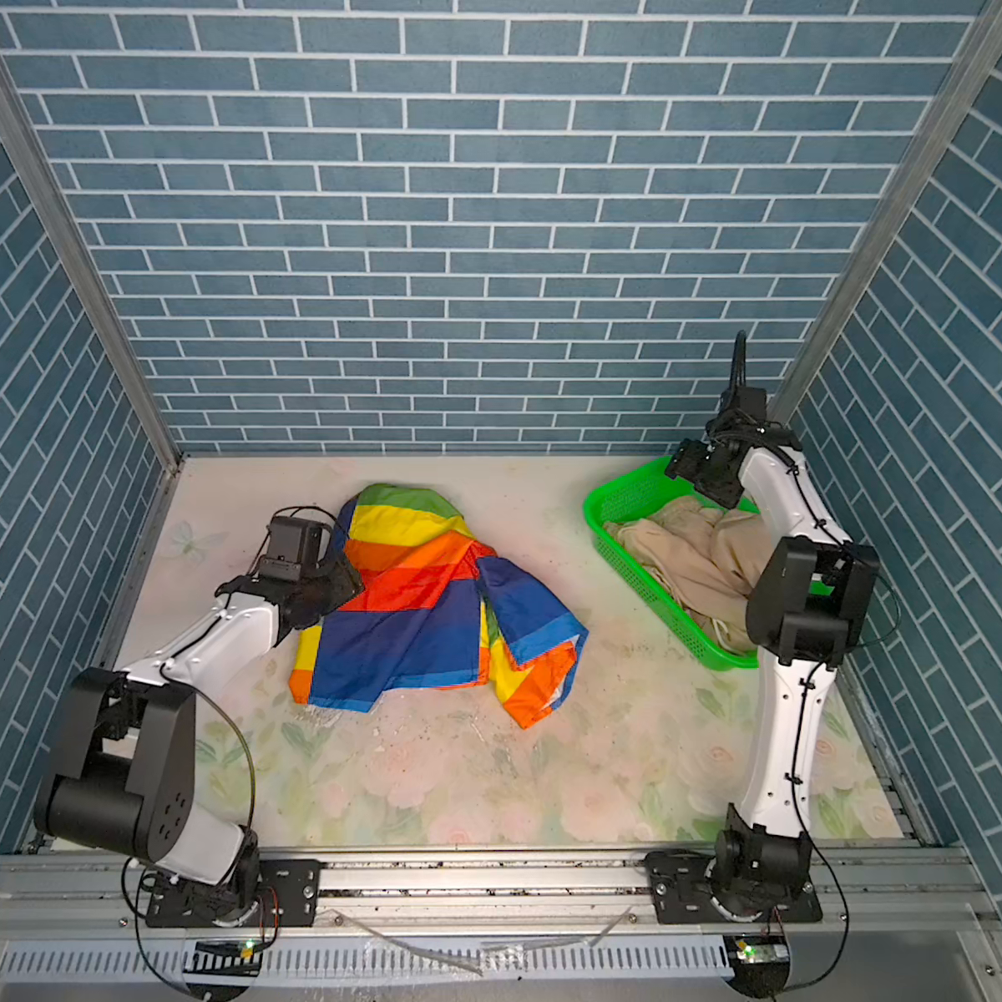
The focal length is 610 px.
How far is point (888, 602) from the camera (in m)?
0.92
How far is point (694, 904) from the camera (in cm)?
74.3
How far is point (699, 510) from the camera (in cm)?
107.9
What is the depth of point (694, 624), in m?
0.90
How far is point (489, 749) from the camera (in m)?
0.87
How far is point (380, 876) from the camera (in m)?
0.77
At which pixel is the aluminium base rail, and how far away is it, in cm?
(412, 897), 76.3 cm
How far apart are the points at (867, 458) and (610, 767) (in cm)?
62.4
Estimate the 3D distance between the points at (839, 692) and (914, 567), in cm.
22.0
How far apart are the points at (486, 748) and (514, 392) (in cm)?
63.8
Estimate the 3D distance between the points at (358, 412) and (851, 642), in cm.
87.9
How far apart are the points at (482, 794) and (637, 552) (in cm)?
43.9
